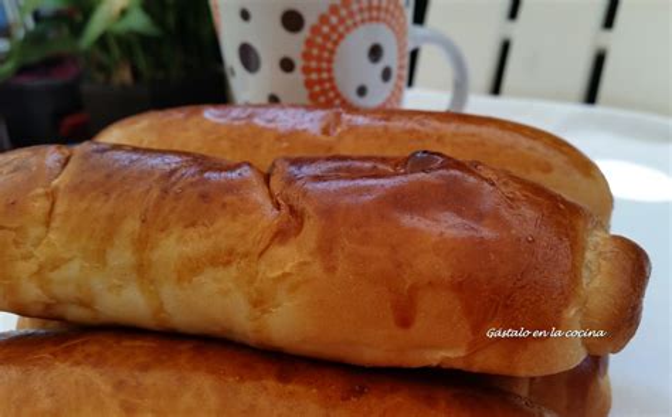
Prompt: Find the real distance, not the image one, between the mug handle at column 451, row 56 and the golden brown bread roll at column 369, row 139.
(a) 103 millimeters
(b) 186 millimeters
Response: (a)

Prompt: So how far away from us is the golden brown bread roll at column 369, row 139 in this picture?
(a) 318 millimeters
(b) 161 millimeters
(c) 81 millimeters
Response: (a)

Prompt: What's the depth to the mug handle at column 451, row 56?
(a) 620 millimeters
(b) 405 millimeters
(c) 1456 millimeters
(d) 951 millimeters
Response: (b)

